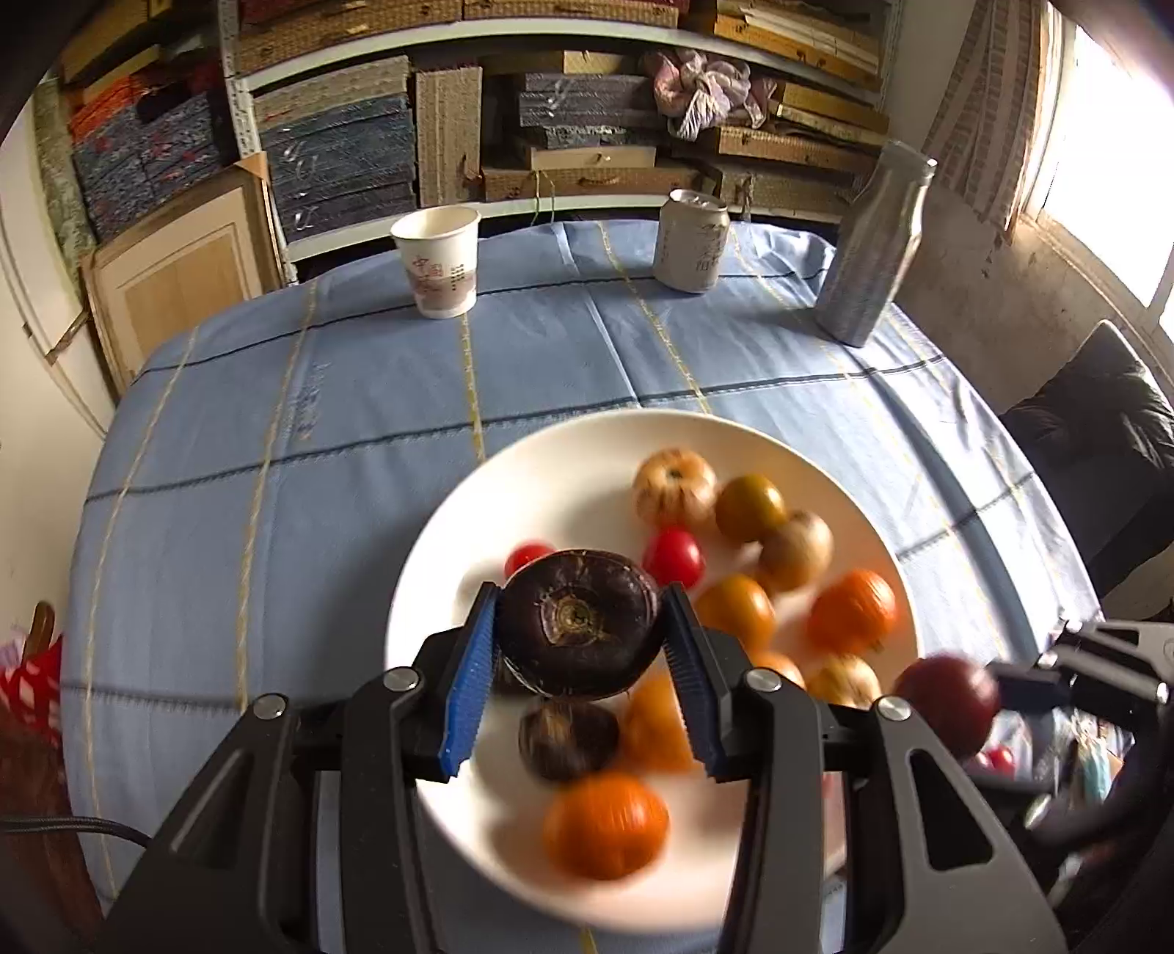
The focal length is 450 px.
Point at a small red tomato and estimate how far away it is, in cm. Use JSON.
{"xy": [674, 558], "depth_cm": 20.1}
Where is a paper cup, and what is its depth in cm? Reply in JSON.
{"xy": [434, 240], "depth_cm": 28.9}
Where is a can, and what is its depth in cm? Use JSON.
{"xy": [695, 220], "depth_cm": 33.4}
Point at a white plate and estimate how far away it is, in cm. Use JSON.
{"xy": [560, 485], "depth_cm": 23.9}
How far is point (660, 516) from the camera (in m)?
0.214
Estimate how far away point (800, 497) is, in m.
0.234
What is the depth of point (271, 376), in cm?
31.1
